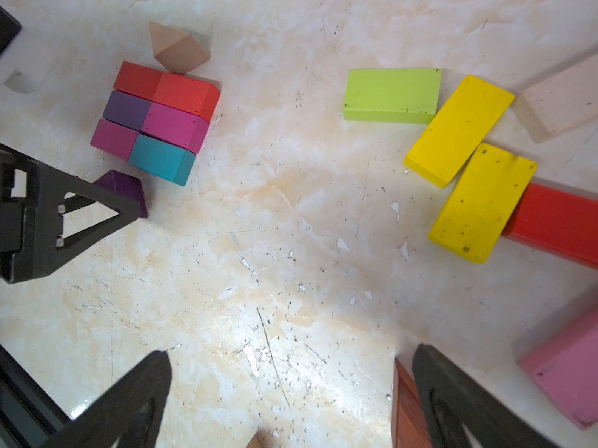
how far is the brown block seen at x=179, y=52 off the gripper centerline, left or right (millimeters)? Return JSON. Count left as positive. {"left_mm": 104}
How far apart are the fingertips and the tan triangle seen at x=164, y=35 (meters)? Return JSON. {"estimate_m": 0.271}
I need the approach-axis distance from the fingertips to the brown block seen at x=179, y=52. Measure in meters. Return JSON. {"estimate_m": 0.209}
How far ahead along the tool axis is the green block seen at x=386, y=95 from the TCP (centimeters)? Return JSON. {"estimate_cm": 12.8}
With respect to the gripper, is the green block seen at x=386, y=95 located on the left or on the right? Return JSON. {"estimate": "right"}
